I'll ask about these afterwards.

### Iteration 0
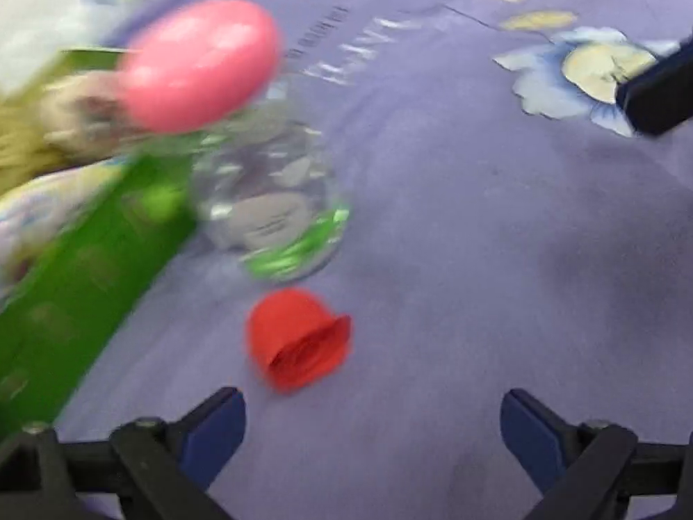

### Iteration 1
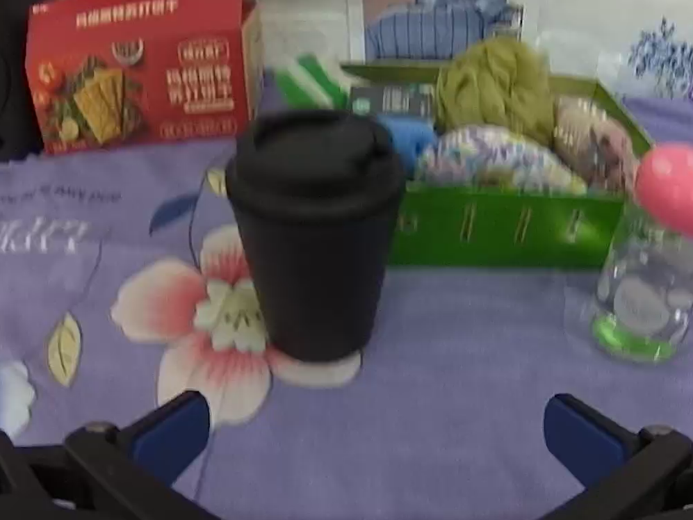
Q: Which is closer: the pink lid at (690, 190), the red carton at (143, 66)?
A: the pink lid
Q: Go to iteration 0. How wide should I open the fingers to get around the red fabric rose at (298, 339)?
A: 0.043 m
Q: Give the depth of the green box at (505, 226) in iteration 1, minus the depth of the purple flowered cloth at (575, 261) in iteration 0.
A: 0.105 m
